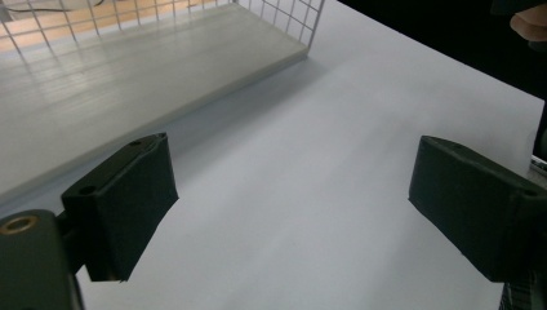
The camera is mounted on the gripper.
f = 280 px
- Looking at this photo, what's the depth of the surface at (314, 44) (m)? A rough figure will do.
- 0.43 m
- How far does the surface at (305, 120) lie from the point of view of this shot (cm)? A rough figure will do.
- 31 cm
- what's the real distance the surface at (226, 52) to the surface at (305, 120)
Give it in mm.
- 132 mm
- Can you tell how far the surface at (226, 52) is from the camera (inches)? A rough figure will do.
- 14 in
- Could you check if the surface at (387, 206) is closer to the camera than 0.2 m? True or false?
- False
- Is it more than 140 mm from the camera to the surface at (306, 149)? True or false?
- True
